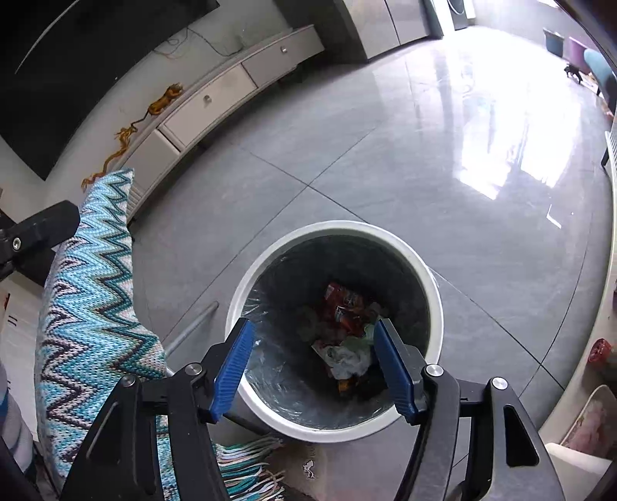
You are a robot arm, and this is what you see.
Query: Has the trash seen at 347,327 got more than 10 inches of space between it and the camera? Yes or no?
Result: yes
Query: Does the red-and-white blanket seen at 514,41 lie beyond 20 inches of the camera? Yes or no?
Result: no red-and-white blanket visible
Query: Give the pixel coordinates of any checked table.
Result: not in view
